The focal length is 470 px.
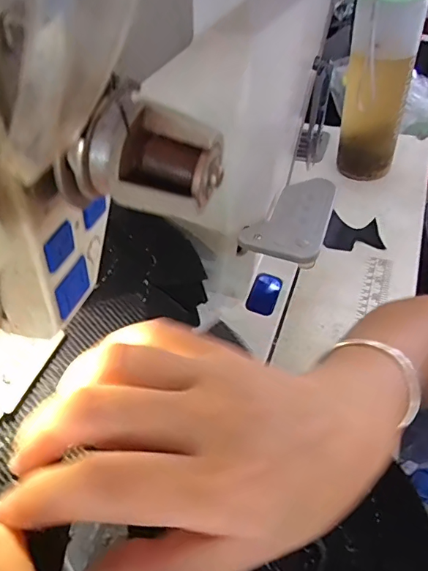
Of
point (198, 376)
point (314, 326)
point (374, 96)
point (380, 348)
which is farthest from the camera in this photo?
point (374, 96)

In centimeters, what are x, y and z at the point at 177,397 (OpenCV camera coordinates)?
(-1.2, 3.8, 15.8)

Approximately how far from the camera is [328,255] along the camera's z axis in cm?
50.9

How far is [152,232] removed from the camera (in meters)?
0.38

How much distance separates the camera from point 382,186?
572 mm

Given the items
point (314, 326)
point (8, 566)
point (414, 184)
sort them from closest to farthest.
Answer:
point (8, 566)
point (314, 326)
point (414, 184)

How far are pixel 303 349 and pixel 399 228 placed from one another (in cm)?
19.8

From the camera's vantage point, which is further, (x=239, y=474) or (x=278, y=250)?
(x=278, y=250)

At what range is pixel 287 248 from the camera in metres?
0.39

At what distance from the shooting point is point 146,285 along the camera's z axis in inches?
13.97

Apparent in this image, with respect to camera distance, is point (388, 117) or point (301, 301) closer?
point (301, 301)

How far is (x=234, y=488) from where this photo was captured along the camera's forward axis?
146mm

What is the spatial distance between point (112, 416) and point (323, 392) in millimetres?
89

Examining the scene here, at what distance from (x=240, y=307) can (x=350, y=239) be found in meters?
0.16

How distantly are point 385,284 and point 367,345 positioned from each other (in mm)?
233

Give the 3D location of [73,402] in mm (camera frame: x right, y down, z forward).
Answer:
(-44, 37, 149)

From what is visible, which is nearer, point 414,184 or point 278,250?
point 278,250

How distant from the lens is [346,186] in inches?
23.05

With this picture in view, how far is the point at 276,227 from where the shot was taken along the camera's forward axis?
0.40 meters

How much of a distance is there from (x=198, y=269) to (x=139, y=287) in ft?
0.16

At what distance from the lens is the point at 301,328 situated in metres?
0.45

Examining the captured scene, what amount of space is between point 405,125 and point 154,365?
66.2 cm

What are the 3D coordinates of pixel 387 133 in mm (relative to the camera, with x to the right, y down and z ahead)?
(203, -177, 540)
